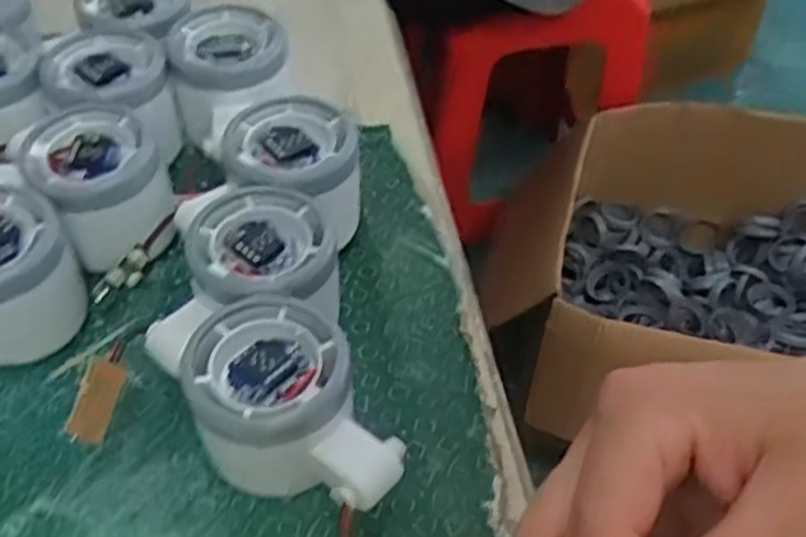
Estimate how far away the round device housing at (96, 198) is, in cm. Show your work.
Endpoints: (59, 112), (144, 241)
Physical span ≈ 7.0 cm
Span in the image = √((144 − 59)² + (241 − 112)²) = 154 px
Focal length ≈ 810 px
Distance = focal length × physical span ÷ span in the image = 810 × 7.0 ÷ 154 = 36.8 cm
